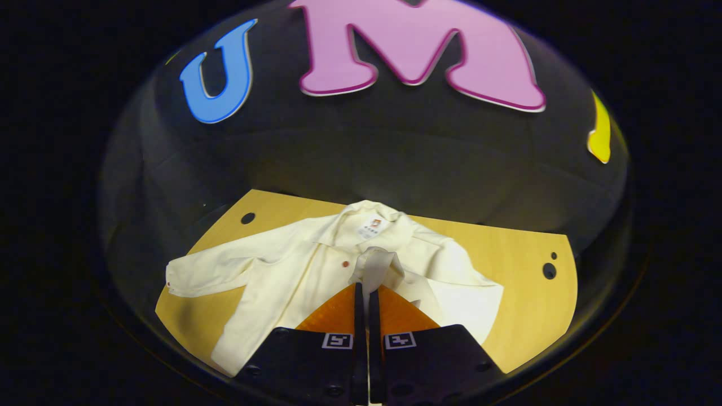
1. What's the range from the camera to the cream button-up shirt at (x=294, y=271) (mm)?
319 mm
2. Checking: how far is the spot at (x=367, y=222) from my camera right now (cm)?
40.3 cm
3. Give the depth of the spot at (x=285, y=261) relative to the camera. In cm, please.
34.1 cm
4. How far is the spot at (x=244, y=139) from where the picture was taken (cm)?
35.4 cm
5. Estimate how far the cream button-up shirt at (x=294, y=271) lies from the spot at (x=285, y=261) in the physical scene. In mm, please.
38 mm
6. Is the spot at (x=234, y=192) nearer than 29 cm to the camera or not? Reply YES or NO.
NO
